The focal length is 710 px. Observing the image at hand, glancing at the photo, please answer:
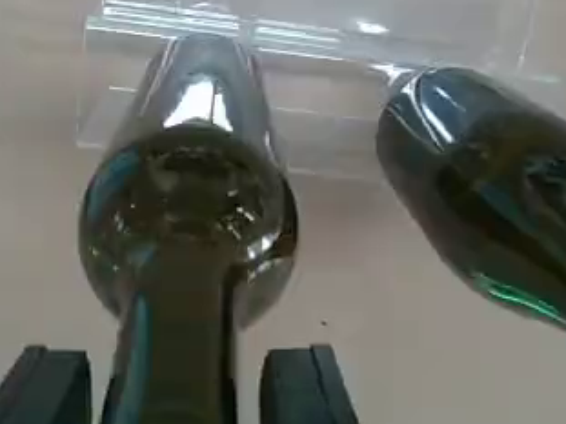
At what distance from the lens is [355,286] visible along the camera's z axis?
2.087 ft

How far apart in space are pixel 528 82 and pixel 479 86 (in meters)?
0.234

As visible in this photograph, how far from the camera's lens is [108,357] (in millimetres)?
639

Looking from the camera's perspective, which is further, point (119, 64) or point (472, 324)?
point (472, 324)

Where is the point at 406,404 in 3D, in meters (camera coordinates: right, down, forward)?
(0.114, 0.179, 0.687)

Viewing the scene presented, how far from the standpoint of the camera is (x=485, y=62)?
0.573m

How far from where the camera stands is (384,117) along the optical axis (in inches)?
16.34

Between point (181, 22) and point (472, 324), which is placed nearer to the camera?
point (181, 22)

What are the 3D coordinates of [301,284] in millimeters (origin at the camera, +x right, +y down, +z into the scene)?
(15, 63, 630)

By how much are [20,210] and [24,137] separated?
0.064 meters

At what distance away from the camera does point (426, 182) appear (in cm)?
33.2

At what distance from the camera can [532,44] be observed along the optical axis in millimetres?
571

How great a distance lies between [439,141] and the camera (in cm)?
33.7

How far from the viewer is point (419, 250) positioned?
0.628m

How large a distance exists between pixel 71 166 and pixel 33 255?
89mm

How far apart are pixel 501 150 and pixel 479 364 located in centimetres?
41.8

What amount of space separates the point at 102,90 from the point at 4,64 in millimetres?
80

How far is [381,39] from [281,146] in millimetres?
118

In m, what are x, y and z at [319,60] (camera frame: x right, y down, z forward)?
(0.028, -0.121, 0.560)

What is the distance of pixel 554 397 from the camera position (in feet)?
2.290
